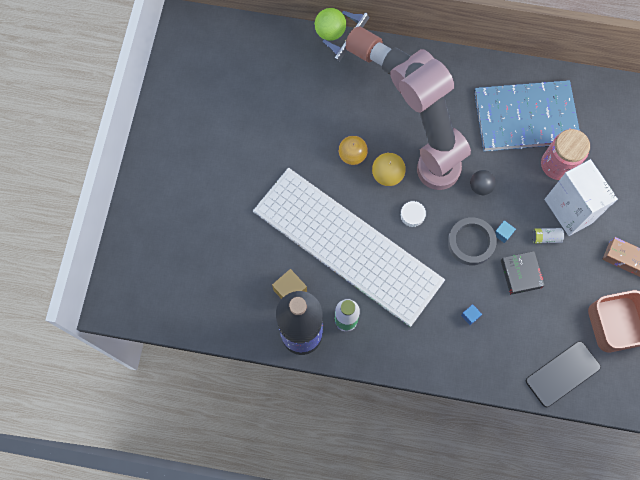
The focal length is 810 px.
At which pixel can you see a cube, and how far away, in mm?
(504, 231), 1788 mm

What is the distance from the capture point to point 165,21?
197.3 centimetres

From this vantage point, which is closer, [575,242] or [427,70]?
[427,70]

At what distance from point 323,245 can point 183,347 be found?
14.78 inches

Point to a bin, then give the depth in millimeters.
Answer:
(616, 321), 1760 millimeters

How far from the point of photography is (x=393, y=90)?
1.92 meters

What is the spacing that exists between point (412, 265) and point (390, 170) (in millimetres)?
214

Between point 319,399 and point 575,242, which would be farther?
point 319,399

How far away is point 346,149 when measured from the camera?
181.7 centimetres

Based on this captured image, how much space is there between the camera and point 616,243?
177.6 centimetres

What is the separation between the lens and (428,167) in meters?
1.78

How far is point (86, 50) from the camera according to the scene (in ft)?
8.66

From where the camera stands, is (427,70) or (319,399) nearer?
(427,70)

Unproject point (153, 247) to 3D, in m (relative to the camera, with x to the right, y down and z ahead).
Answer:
(-0.371, 0.017, 1.812)

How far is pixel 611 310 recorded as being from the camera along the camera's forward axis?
176.7 cm

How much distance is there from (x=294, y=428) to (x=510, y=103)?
107.7 centimetres

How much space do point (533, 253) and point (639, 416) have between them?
0.40 metres

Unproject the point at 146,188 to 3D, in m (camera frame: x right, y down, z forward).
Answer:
(-0.395, -0.117, 1.851)

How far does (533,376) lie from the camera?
5.650ft
